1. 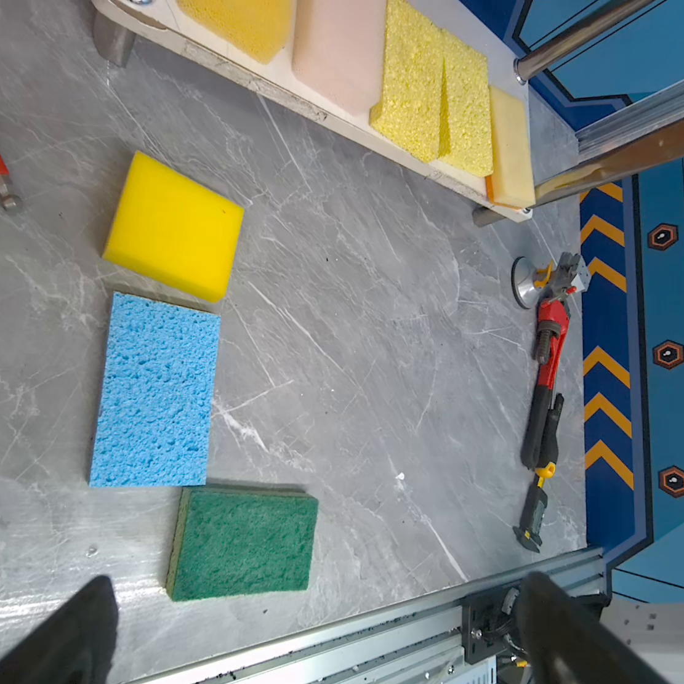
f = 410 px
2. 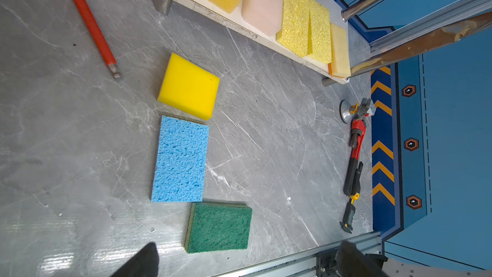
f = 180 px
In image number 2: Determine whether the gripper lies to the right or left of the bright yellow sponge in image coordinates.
left
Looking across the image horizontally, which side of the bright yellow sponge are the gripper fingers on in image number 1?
left
